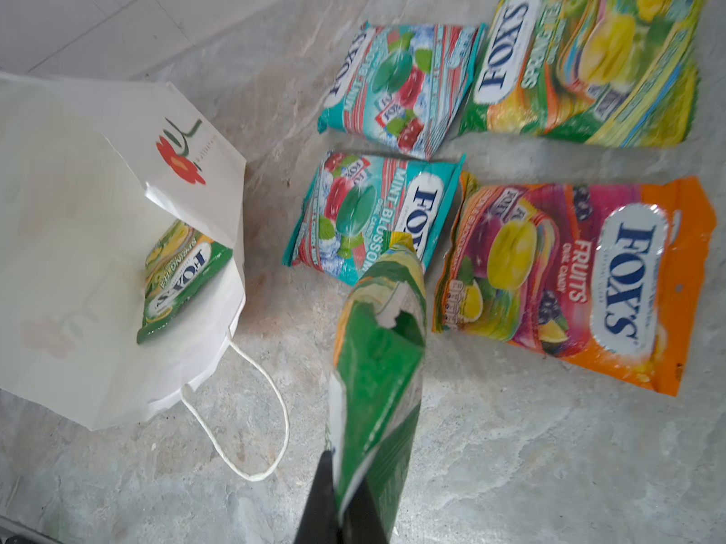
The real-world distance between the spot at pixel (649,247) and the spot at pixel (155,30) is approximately 0.717 m.
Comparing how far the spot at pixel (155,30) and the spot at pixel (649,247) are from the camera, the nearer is the spot at pixel (649,247).
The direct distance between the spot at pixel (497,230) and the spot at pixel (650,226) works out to 0.094 m.
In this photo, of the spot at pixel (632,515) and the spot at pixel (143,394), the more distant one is the spot at pixel (143,394).
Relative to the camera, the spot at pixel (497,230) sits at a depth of 0.247 m.
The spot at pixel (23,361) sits 0.218 m from the camera.
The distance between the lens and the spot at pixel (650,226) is 0.228 m.
